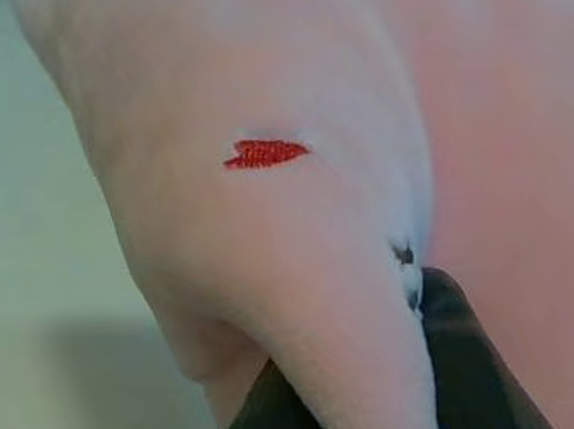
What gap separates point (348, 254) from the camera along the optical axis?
6.9 centimetres

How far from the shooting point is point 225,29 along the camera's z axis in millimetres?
124

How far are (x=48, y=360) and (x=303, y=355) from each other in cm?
43.0

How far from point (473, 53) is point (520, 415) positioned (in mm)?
92

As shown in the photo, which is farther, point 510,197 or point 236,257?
point 510,197

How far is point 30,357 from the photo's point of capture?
17.67 inches

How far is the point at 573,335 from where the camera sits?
0.096 metres

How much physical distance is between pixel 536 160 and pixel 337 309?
7.2cm

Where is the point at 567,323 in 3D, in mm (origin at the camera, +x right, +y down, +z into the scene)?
(45, 17, 97)

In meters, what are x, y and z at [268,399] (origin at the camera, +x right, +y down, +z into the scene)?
(-0.002, 0.019, 0.065)

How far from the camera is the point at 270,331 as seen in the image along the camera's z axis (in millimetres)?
65

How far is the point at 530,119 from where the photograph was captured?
125mm

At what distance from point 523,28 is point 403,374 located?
10.5 centimetres

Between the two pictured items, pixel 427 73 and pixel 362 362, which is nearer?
pixel 362 362

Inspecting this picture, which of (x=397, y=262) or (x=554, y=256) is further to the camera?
(x=554, y=256)

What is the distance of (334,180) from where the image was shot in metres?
0.079

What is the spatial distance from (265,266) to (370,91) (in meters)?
0.056

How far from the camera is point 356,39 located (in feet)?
0.408

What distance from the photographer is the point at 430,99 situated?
124 millimetres

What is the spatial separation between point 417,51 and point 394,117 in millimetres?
27

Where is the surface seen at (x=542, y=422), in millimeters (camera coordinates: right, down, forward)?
(27, 22, 63)
